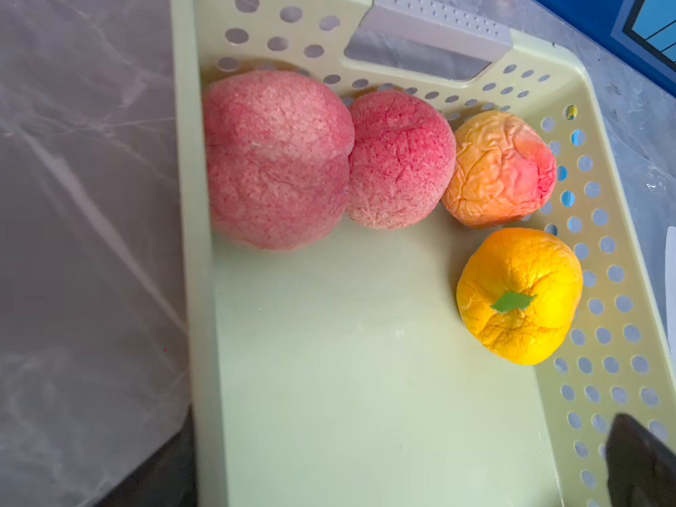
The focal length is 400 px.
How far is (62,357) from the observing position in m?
0.165

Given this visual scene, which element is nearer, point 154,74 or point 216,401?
point 216,401

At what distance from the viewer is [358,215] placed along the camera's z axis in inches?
7.31

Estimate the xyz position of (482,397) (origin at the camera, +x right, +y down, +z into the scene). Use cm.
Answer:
(8.4, 7.7, 22.8)

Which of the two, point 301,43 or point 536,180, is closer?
point 301,43

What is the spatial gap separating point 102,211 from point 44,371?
5.4 centimetres

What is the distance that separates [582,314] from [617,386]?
3.9cm

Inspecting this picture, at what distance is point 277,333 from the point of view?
0.190m

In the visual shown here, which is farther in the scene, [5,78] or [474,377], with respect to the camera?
[474,377]

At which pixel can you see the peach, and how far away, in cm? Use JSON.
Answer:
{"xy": [275, 160], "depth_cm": 14.9}

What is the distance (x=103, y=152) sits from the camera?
17.9 cm

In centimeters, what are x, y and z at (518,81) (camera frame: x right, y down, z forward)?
(10.1, -9.1, 20.5)

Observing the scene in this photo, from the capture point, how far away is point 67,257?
0.558 ft

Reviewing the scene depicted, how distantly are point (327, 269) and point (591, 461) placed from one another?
0.184m

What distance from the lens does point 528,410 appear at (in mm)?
239

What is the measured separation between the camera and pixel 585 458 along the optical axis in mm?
222

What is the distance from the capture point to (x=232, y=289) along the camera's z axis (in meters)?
0.186

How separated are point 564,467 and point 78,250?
10.58 inches
